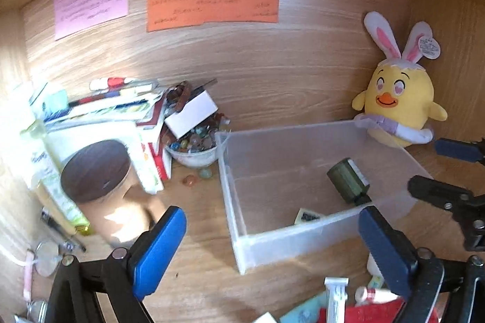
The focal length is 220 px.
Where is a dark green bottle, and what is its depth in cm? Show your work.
Pixel: (348, 181)
Edges: (338, 192), (363, 176)
Size in the image = sqrt((363 - 338)^2 + (192 - 176)^2) = 30 px
True size: about 3.9 cm
Depth = focal length * true size / size in the image = 220 * 3.9 / 30 = 28.6 cm
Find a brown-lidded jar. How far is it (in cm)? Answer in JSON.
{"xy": [98, 174], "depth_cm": 15.3}
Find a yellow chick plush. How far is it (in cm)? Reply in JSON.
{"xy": [398, 97], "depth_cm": 33.3}
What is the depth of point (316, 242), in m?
0.210
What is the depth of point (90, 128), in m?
0.171
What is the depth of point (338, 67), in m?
0.401
